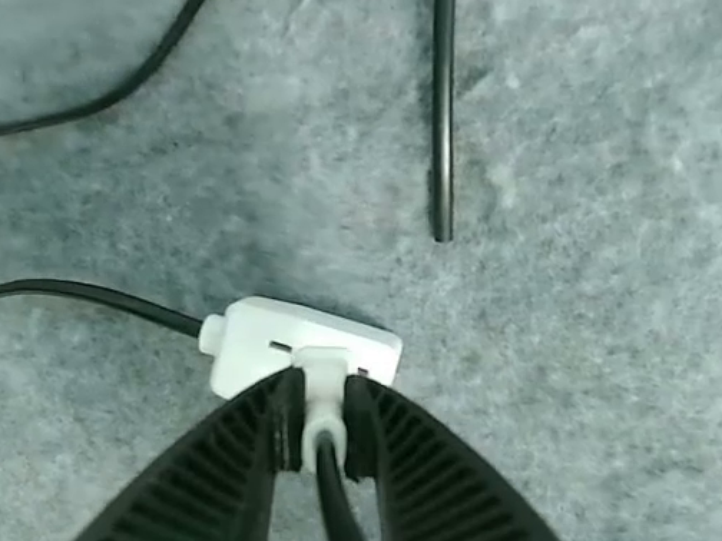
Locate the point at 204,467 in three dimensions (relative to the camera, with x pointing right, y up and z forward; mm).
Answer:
(-23, -29, 94)

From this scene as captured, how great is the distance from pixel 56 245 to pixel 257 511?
0.149 meters

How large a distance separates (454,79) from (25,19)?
0.432 feet

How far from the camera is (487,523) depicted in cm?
8.6

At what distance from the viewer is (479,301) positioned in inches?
6.96

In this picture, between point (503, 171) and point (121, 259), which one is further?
point (121, 259)

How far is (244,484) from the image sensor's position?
94mm

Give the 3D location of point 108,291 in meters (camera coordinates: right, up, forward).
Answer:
(-0.077, -0.006, 0.199)

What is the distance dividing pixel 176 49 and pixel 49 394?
0.398 ft

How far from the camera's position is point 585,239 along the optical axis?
16.6 cm

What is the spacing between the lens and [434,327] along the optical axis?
0.182 m

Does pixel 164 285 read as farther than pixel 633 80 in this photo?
Yes

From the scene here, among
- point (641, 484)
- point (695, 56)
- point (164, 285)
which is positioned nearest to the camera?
point (695, 56)

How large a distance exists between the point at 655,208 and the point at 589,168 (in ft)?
0.062

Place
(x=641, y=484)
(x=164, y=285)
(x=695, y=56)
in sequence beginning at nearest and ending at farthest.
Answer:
1. (x=695, y=56)
2. (x=641, y=484)
3. (x=164, y=285)

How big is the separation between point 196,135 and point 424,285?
0.080 meters

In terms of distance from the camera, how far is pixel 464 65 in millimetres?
166

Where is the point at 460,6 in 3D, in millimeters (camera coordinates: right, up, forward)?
(25, 67, 164)

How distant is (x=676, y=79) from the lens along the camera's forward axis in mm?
154

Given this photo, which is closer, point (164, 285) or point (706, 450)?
point (706, 450)

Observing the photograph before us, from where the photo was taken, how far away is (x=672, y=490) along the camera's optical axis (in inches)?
6.88

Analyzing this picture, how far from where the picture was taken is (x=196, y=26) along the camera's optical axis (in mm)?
184

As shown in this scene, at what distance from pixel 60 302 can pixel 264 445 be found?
0.446 feet
